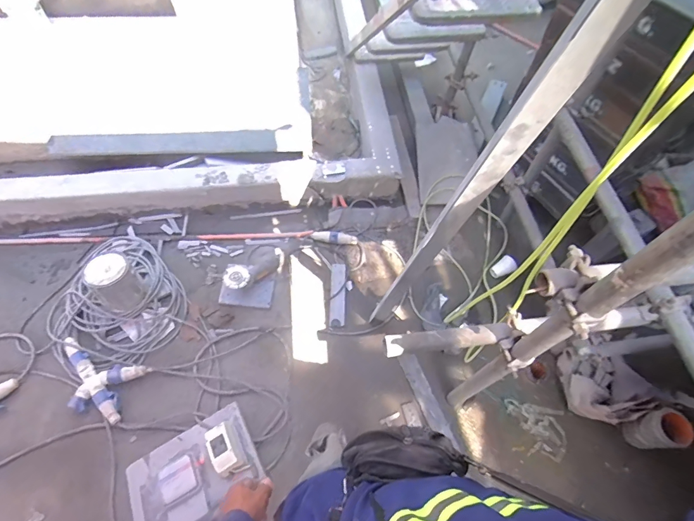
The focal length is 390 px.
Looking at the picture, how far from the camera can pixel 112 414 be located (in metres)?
1.348

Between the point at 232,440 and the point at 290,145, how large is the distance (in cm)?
128.9

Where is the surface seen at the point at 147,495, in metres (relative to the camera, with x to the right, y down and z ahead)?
(-0.622, 0.732, 1.220)

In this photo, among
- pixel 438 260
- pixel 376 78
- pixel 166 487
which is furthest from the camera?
pixel 376 78

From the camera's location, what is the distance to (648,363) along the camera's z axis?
1421 millimetres

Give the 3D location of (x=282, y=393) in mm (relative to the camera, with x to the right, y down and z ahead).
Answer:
(-237, 486, 1428)

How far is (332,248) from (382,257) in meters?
0.226

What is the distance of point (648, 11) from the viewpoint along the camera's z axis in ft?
3.642

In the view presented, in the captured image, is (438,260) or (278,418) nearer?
(278,418)

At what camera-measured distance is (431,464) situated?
49.4cm

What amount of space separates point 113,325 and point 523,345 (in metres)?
1.430

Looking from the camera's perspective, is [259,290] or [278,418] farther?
[259,290]

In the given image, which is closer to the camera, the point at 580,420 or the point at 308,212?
the point at 580,420

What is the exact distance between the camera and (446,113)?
217.3 cm

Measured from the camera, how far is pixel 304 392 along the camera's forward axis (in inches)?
56.46

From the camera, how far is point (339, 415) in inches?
55.95

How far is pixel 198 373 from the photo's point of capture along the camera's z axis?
144.3cm

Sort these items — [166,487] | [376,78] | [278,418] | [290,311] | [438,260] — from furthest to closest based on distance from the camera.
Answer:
[376,78] → [438,260] → [290,311] → [278,418] → [166,487]

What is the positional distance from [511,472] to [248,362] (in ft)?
3.329

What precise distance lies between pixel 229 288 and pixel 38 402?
74.1 centimetres

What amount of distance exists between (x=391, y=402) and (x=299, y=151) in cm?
121.0

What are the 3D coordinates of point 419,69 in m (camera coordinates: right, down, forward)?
(0.442, -1.164, 2.390)

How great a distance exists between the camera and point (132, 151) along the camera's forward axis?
1.853 m
